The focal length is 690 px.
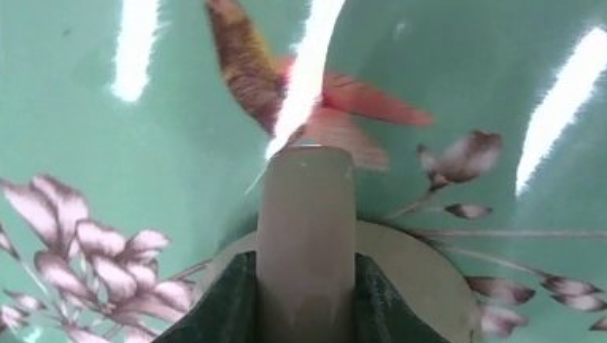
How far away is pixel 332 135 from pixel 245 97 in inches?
0.97

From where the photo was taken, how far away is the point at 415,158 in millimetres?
178

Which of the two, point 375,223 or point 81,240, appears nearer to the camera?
point 375,223

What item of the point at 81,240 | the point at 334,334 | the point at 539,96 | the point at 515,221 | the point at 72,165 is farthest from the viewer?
the point at 81,240

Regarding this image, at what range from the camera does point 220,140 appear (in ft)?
0.632

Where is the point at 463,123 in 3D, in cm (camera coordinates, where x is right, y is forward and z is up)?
(3.9, 16.7, 1.2)

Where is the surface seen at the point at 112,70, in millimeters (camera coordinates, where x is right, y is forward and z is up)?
(-51, 186, 27)

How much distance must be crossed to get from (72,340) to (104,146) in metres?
0.122

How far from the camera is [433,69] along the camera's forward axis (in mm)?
160

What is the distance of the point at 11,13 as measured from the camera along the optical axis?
18.3 cm

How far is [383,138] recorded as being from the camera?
177 mm

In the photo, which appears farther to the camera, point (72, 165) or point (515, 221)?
point (72, 165)

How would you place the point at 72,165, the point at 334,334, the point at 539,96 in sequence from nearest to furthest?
1. the point at 334,334
2. the point at 539,96
3. the point at 72,165

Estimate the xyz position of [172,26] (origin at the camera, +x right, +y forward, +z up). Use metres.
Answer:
(-0.032, 0.171, 0.036)

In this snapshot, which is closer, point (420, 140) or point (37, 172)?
point (420, 140)

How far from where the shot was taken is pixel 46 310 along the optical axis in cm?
28.1

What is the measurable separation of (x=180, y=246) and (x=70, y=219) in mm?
40

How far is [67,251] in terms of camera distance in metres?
0.248

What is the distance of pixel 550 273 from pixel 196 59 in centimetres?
11.4

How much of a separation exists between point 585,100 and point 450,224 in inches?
2.06

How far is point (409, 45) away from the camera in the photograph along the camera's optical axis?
0.517 feet

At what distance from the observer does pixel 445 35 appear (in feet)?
0.504

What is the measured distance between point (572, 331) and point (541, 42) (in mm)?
100
